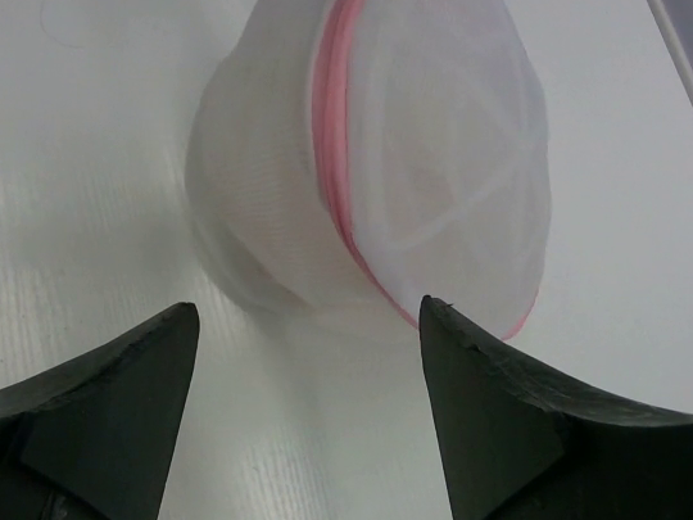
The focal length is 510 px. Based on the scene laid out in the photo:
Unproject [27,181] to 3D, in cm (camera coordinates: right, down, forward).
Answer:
(-18.6, -4.6, 28.5)

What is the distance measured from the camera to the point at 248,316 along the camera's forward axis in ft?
0.99

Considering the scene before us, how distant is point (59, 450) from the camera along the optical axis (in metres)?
0.07

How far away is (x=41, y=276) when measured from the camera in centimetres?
27.6

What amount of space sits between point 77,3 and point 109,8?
20mm

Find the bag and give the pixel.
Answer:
(388, 153)

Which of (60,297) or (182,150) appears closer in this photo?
(60,297)

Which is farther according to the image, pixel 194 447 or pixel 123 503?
pixel 194 447

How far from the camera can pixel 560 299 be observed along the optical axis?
0.36m

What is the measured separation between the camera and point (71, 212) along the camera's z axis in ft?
0.94

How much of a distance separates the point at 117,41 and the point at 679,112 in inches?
17.39

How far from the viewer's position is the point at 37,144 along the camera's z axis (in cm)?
29.1

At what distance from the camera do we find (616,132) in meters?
0.41

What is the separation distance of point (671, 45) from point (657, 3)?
44 mm

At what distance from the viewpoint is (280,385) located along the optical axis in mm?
297

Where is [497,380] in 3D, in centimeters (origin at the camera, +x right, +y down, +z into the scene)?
(2.6, 2.1, 8.8)

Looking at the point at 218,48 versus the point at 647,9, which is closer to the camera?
the point at 218,48

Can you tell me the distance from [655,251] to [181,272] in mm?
343
